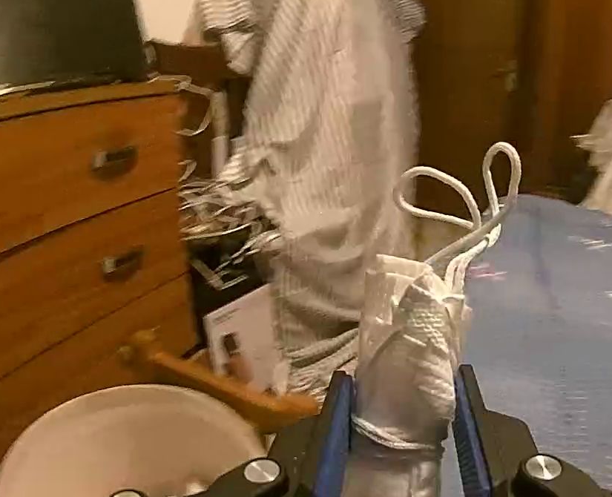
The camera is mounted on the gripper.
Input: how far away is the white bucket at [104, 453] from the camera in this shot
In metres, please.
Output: 0.386 metres
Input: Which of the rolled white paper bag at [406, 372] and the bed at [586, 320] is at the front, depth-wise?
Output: The rolled white paper bag
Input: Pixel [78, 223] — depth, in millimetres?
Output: 674 millimetres
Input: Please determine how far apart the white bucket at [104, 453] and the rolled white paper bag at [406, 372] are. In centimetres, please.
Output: 40.3 centimetres
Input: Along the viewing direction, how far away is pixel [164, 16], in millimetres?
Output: 1194 millimetres
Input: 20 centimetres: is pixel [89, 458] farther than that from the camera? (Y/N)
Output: Y
